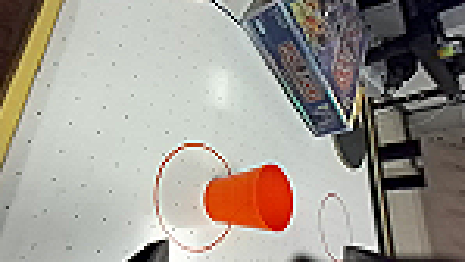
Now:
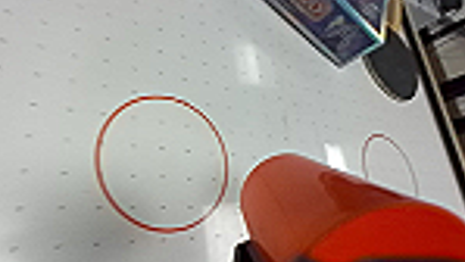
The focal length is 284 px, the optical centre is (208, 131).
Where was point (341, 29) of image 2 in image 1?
[325, 113]
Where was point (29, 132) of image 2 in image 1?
[117, 162]
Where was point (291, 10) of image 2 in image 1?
[293, 89]
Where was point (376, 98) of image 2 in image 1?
[335, 165]
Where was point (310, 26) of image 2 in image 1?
[304, 105]
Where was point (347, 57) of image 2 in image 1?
[324, 132]
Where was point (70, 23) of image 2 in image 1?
[151, 78]
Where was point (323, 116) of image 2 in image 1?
[299, 175]
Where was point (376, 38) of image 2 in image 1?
[346, 124]
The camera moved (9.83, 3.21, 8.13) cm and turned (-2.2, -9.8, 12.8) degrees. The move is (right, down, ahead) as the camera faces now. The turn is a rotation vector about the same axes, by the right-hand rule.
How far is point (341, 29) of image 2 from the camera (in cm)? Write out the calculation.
In image 1: (325, 113)
Lens distortion: small
With the camera's turn undone = (325, 113) rotated by (2.2, 9.8, -12.8) degrees = (378, 66)
Shift in x = 378 − 341 = 37 px
Pixels from centre = 378 − 208 = 170 px
Depth = (focal length × move right − pixels from centre × move ahead) ÷ shift = (284 × 9.83 − 170 × 8.13) ÷ 37 = (2791.72 − 1382.1) ÷ 37 = 1409.62 ÷ 37 = 38.1 cm
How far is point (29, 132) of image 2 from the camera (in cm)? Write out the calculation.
In image 1: (117, 162)
Lens distortion: small
With the camera's turn undone = (117, 162) rotated by (2.2, 9.8, -12.8) degrees = (176, 163)
Shift in x = 176 − 29 = 147 px
Pixels from centre = 176 − 208 = -32 px
Depth = (focal length × move right − pixels from centre × move ahead) ÷ shift = (284 × 9.83 − (-32) × 8.13) ÷ 147 = (2791.72 − (-260.16)) ÷ 147 = 3051.88 ÷ 147 = 20.8 cm
